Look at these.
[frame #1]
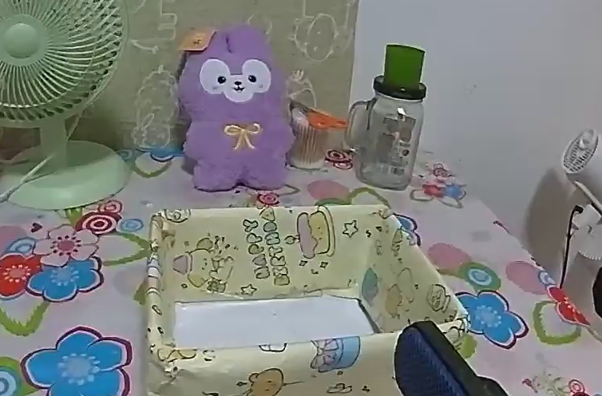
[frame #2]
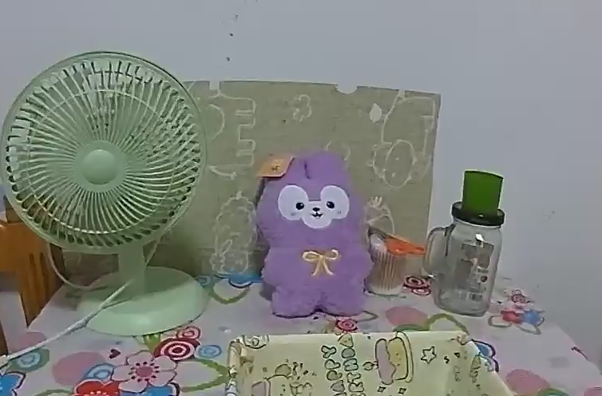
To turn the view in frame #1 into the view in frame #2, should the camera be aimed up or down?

Up

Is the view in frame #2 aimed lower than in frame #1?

No

